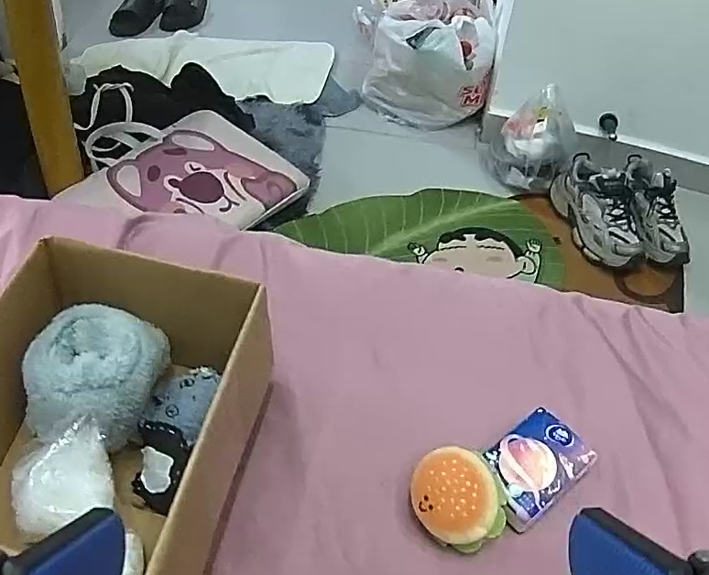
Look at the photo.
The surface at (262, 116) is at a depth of 147.7 centimetres.
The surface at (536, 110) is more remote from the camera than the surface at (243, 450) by 85.9 centimetres.
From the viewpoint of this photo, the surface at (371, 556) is 37.7 centimetres away.
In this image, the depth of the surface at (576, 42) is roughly 130.3 centimetres.
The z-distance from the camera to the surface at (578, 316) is 51.8 centimetres.
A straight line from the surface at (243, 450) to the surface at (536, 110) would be 105.2 centimetres long.
